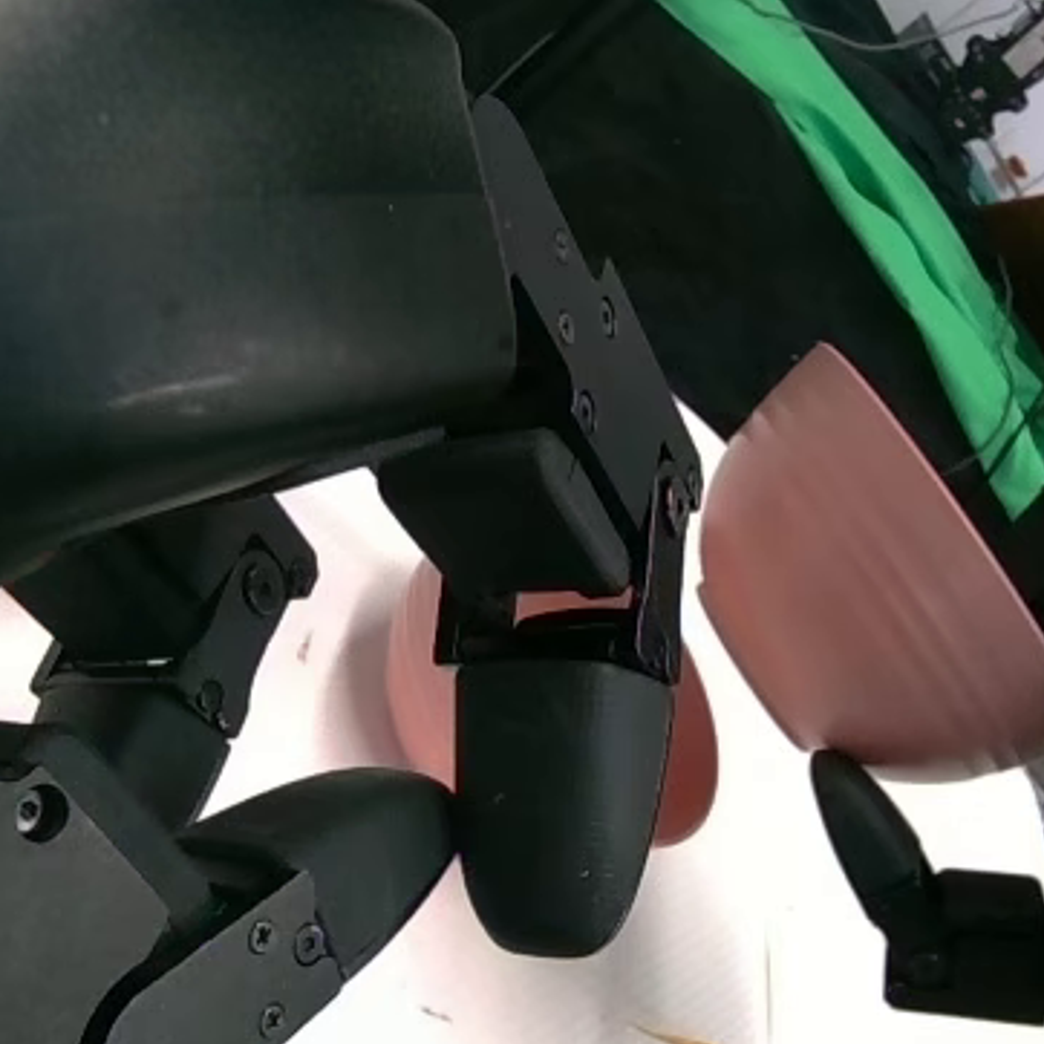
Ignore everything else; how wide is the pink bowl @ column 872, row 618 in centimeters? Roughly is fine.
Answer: I'd estimate 9 cm.
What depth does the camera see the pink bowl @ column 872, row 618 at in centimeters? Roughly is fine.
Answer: Close to 25 cm.
